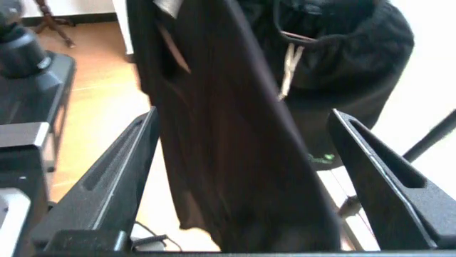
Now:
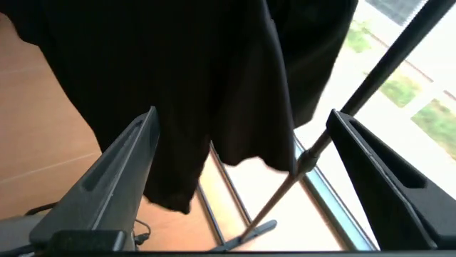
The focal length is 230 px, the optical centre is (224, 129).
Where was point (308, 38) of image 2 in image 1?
[357, 85]
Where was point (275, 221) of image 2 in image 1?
out of view
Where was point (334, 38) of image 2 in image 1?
[384, 87]
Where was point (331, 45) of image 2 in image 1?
[381, 93]
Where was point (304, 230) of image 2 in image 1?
out of view
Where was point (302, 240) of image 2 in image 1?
out of view
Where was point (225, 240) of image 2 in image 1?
out of view
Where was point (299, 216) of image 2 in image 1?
out of view
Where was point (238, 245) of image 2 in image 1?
out of view
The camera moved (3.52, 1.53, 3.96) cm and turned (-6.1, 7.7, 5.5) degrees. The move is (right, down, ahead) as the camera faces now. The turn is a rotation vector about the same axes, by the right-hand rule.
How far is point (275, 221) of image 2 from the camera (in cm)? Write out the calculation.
Same point in image 1: out of view, so can't triangulate
Depth ≈ 112.1 cm
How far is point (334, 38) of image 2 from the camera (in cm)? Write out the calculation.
Same point in image 1: (384, 87)
Lens distortion: too large to triangulate
Depth ≈ 44.6 cm
